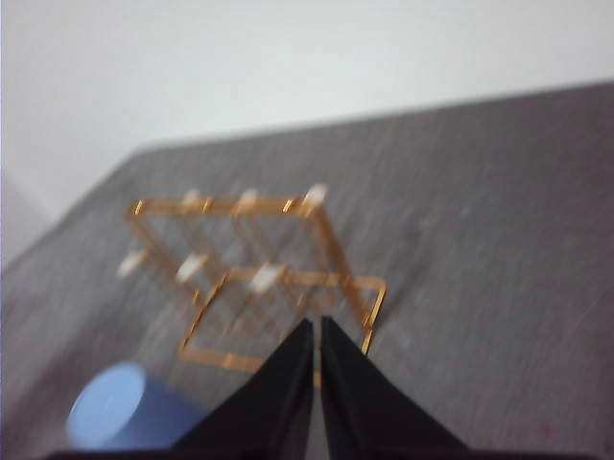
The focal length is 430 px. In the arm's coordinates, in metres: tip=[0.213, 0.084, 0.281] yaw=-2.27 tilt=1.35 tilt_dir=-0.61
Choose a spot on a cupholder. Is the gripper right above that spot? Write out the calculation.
Cupholder: pixel (259, 278)
Going straight down, the gripper lands: below the picture
Gap right in the picture: about -0.078 m
Gap up in the picture: about 0.149 m
Picture right, in the arm's axes = (cos(yaw), sin(yaw)) = (cos(-2.27), sin(-2.27)) = (-0.644, -0.765)
Picture up, in the arm's axes = (-sin(yaw), cos(yaw)) = (0.765, -0.644)
Move = gap right * picture right + gap up * picture up = -0.078 * (-0.644, -0.765) + 0.149 * (0.765, -0.644) = (0.164, -0.036) m
Goal = tip + move = (0.213, 0.084) + (0.164, -0.036) = (0.377, 0.048) m
Distance to move = sqrt(0.164^2 + (-0.036)^2) = 0.168 m
Lined up (within 0.02 m)? 0.168 >= 0.02, so no
